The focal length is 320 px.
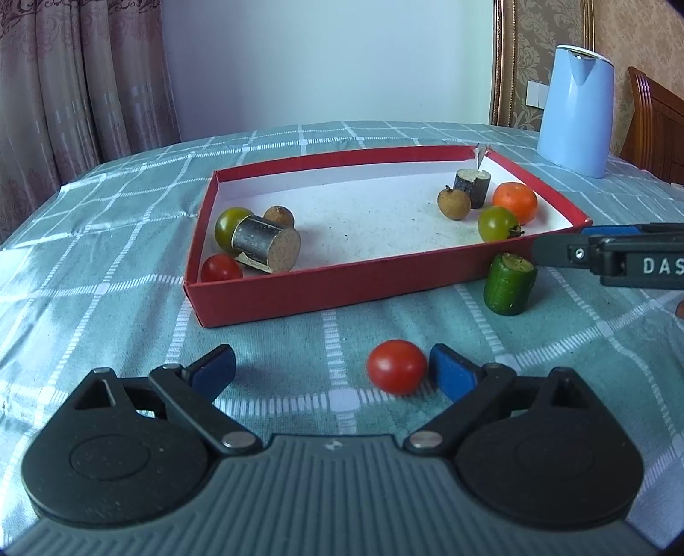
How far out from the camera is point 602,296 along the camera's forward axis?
0.583 ft

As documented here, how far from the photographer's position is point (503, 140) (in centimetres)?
53.2

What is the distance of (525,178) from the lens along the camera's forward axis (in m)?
0.285

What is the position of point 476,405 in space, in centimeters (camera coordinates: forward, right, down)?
(7.1, 3.7, 3.4)

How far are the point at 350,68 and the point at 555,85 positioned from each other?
0.750 meters

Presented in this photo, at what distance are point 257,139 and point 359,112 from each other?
26.36 inches

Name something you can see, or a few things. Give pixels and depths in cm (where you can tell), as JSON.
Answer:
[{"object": "red tray", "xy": [299, 294], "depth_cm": 17.3}, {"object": "loose red cherry tomato", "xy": [396, 366], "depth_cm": 13.1}, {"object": "wooden chair", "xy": [654, 123]}, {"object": "small red tomato", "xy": [221, 267], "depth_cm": 18.6}, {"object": "blue kettle", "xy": [575, 110], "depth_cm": 37.0}, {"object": "green checked cloth", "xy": [107, 290], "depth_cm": 20.4}]

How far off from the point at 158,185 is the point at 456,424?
16.71 inches

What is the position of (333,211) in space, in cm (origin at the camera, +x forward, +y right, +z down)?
(27.6, 0.0, -5.2)

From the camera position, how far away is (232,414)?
0.131 m

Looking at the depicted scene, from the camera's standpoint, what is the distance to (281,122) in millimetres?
1099

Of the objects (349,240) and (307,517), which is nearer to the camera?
(307,517)

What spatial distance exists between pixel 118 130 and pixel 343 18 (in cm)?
82.9

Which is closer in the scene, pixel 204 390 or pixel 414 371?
pixel 204 390

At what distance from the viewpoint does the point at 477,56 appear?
0.834 meters

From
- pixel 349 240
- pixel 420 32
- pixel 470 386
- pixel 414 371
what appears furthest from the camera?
pixel 420 32

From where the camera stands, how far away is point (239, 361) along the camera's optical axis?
158 millimetres

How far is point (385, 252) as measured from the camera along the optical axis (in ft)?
0.746
